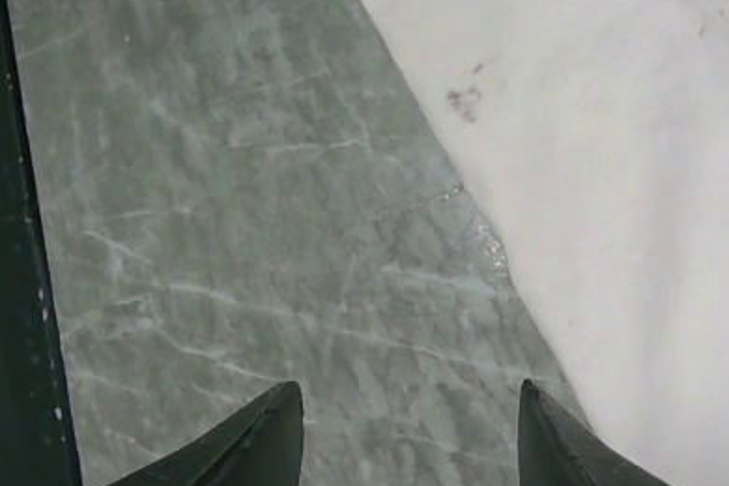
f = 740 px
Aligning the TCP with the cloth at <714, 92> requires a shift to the right.
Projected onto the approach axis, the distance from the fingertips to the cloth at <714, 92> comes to 12.4 cm.
